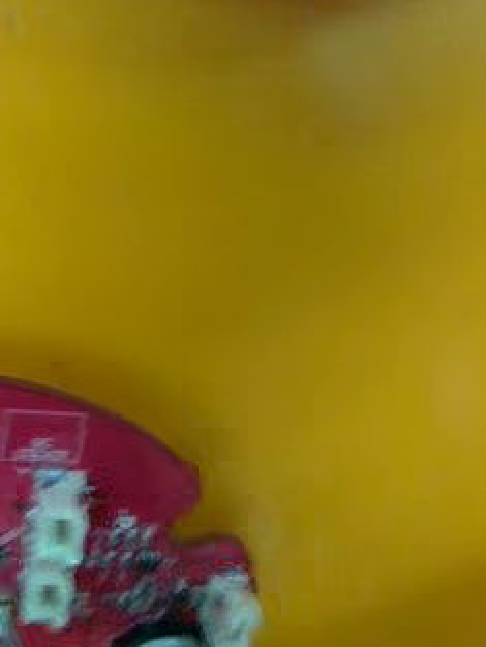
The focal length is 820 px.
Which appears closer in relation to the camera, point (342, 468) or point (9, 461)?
point (9, 461)

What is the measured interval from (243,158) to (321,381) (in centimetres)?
3.5

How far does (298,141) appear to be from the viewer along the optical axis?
10.7cm

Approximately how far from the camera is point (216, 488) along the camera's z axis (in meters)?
0.122

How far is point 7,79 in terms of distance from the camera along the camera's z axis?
0.093 meters

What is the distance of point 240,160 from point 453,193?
0.102ft

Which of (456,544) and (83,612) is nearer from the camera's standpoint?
(83,612)

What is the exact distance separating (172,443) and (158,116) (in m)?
0.046

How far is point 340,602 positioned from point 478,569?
0.025m

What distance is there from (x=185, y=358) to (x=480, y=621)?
7.7 cm

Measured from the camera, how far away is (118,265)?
4.13 inches

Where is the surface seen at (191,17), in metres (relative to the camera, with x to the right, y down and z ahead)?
(-0.006, -0.036, 0.097)

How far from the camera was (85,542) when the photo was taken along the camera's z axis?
10.4 cm

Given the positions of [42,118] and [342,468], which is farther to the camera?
[342,468]

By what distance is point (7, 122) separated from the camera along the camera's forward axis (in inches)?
3.72

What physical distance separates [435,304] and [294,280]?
0.022 meters

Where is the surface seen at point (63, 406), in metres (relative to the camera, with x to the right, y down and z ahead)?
(-0.022, 0.010, 0.096)

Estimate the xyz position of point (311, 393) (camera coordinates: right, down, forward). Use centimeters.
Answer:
(1.0, 1.0, 12.1)

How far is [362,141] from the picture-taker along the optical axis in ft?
0.359

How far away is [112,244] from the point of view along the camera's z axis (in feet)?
0.340

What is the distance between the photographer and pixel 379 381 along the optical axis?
12.4 cm
